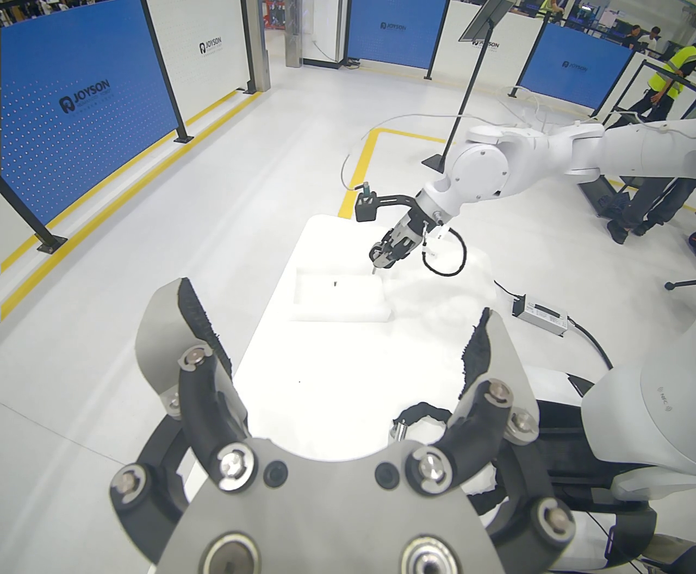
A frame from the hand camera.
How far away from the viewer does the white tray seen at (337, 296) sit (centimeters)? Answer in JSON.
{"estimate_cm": 67.4}

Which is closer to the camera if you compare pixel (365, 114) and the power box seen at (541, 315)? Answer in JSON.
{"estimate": "power box seen at (541, 315)"}

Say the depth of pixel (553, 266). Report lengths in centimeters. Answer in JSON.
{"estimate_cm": 173.7}

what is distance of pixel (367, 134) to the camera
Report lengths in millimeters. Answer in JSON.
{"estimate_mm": 2726}

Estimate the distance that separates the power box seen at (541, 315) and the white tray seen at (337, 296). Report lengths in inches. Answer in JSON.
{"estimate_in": 53.1}

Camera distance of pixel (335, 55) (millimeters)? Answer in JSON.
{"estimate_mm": 4030}

